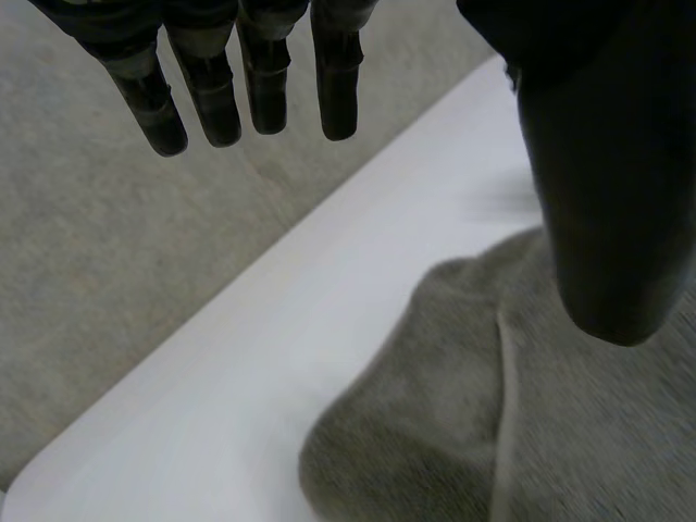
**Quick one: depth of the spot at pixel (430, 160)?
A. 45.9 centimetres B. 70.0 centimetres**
B

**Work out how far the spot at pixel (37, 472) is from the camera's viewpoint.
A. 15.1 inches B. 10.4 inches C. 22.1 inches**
C

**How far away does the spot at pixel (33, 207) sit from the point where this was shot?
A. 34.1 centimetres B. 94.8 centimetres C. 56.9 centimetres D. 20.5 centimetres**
C

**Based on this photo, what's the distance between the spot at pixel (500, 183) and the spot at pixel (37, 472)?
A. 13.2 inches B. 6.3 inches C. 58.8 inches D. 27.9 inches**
D

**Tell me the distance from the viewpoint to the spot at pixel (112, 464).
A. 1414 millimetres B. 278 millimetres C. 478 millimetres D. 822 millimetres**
C

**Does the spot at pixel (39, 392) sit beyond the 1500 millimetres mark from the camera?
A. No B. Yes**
A

